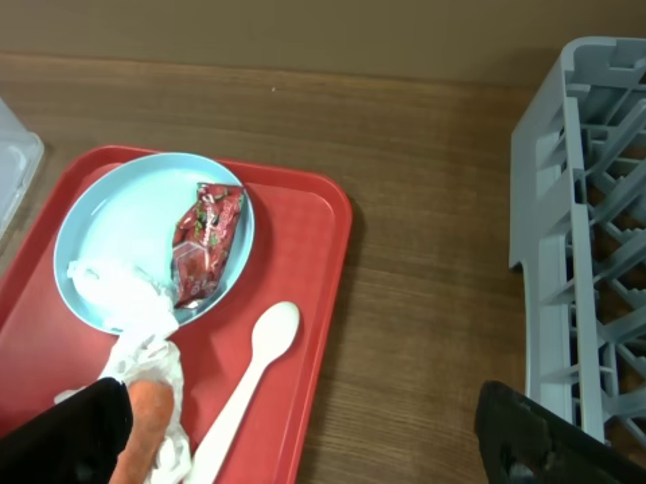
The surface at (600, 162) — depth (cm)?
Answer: 38.7 centimeters.
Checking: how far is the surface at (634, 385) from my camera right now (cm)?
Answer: 32.4 centimeters.
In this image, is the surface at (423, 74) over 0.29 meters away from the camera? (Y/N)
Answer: Y.
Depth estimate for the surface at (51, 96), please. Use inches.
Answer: 19.7 inches.
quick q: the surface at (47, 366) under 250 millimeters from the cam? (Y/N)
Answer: N.
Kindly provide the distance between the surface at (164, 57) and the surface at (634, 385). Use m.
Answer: 0.558 meters.
